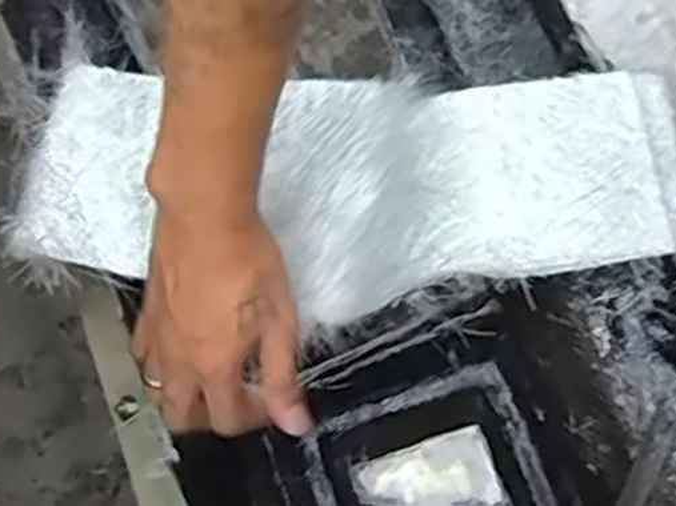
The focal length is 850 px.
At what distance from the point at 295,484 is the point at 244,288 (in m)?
0.228

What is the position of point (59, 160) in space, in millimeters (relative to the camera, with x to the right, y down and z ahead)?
(-184, -61, 555)

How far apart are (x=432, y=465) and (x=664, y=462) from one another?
186 millimetres

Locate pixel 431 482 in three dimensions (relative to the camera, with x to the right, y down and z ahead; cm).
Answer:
(5.9, 14.5, 53.8)

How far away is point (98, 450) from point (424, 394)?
1.418ft

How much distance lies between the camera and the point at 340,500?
580 mm

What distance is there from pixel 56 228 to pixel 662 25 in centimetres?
45.1

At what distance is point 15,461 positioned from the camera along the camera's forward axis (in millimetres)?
858

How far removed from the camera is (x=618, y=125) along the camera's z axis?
1.974 ft

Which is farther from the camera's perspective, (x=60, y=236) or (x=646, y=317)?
(x=646, y=317)

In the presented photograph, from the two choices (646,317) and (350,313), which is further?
(646,317)

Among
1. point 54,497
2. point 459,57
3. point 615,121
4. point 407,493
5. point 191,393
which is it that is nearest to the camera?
point 191,393

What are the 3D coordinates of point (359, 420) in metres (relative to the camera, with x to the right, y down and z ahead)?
(0.015, 0.117, 0.598)

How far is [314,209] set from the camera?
1.628ft

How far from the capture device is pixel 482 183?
600mm

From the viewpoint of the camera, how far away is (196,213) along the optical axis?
1.339ft

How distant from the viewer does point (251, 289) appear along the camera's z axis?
17.03 inches

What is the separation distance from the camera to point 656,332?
644 mm

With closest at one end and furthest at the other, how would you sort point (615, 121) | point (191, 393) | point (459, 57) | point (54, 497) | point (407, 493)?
point (191, 393), point (407, 493), point (615, 121), point (459, 57), point (54, 497)

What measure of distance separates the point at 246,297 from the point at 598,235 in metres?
0.268

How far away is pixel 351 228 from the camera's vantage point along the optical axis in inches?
18.93

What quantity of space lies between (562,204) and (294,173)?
0.642ft

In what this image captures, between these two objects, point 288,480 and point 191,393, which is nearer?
point 191,393
